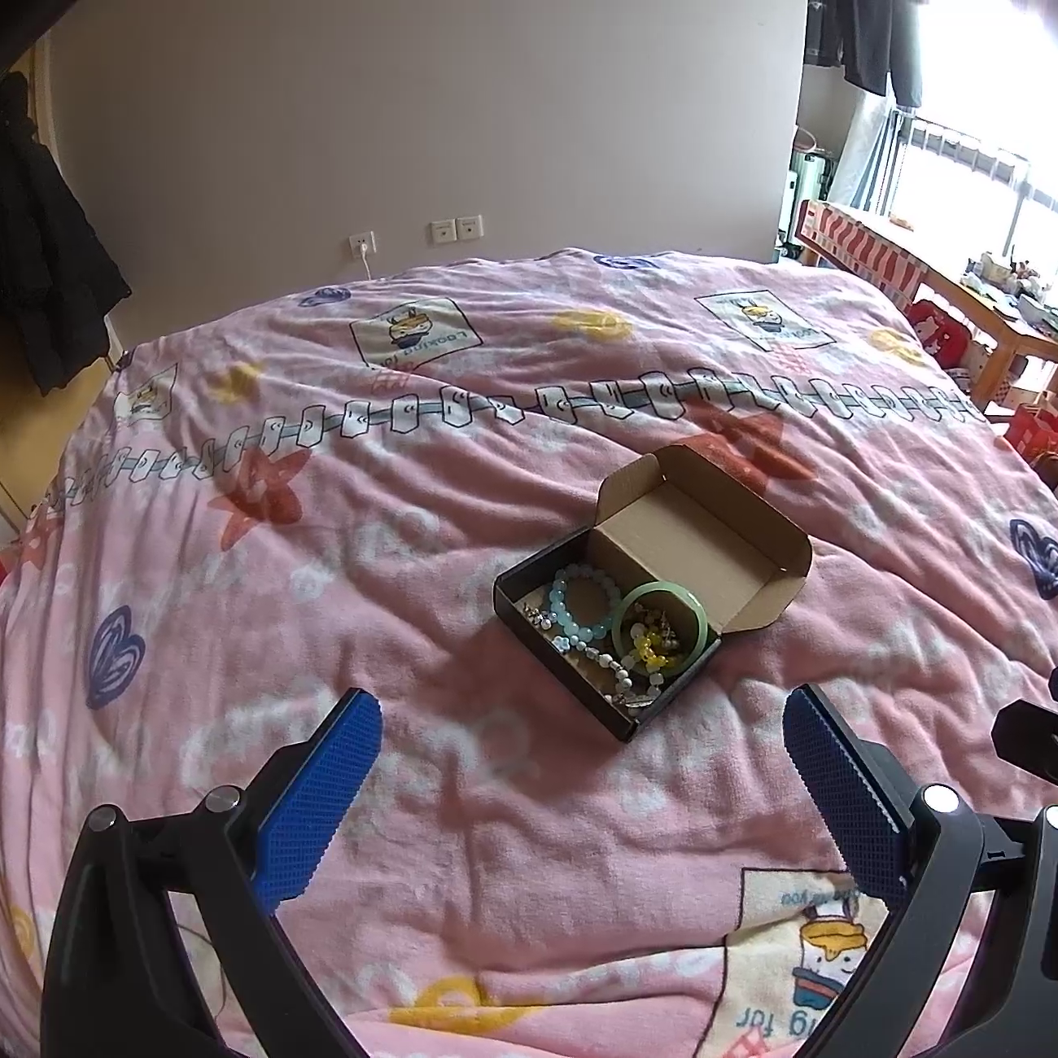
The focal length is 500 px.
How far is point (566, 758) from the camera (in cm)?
33.5
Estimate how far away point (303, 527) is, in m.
0.450
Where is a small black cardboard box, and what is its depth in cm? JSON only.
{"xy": [675, 519], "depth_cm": 43.8}
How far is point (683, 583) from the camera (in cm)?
39.3
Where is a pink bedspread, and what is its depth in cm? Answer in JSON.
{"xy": [281, 512], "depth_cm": 46.0}
